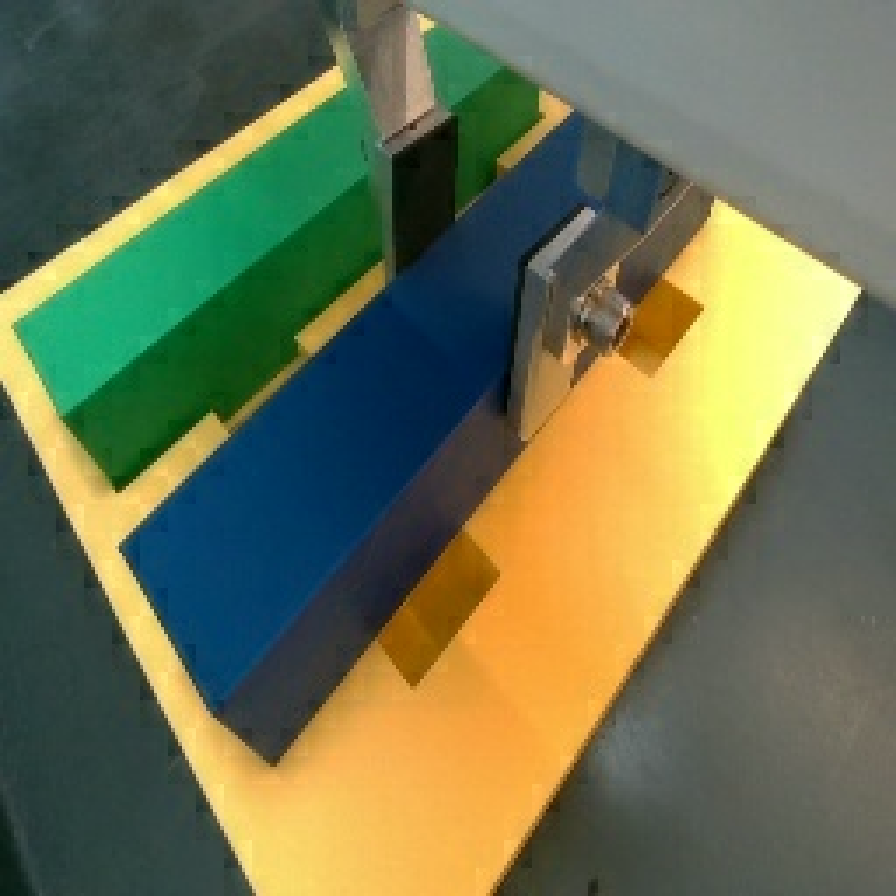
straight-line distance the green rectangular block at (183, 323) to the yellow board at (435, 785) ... 11.6 cm
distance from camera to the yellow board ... 12.4 cm
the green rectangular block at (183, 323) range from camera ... 15.7 cm
